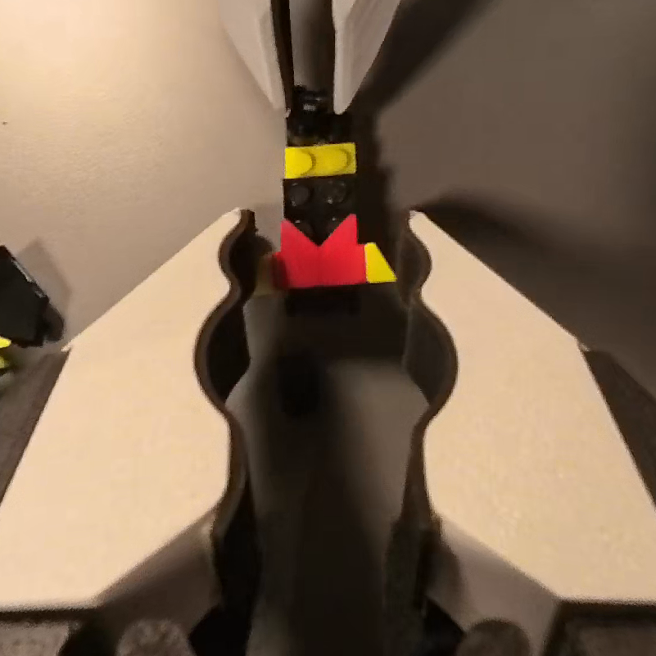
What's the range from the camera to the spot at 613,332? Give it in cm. 14.6 centimeters
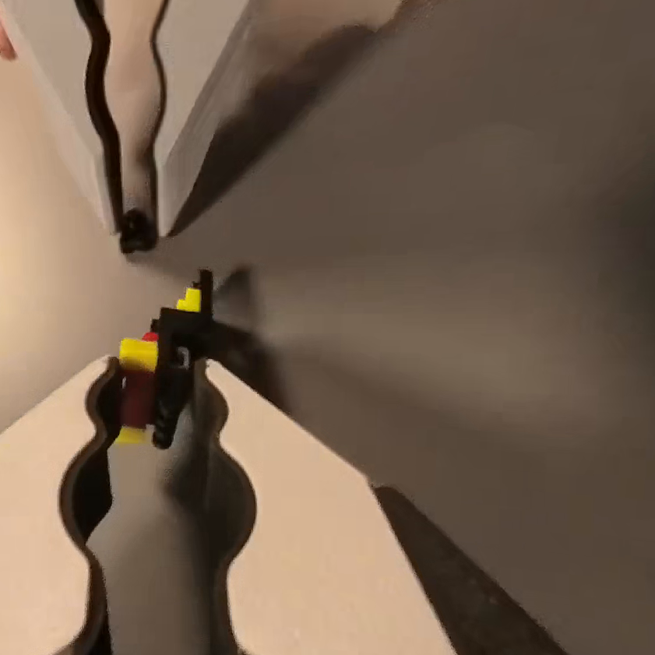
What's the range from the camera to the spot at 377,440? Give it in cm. 15.9 centimeters
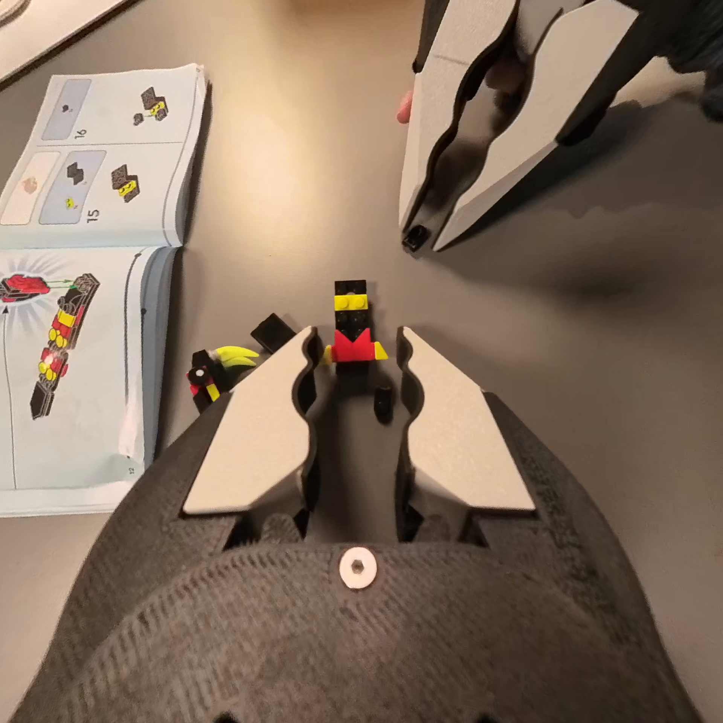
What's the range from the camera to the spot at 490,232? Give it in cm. 17.1 centimeters
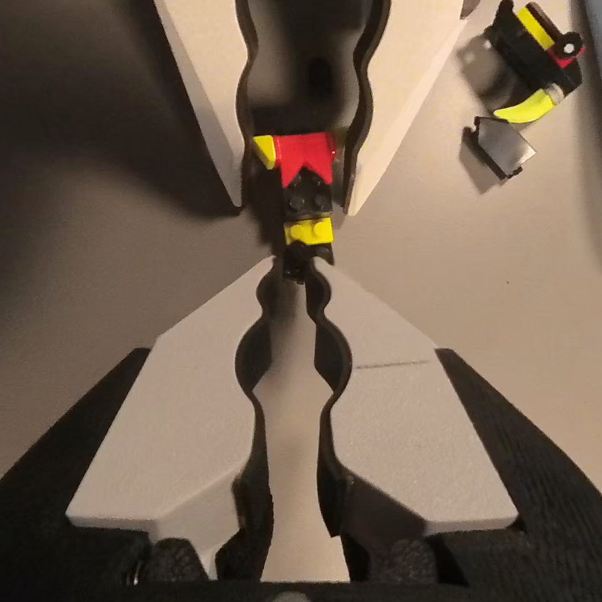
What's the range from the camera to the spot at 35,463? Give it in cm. 7.2 centimeters
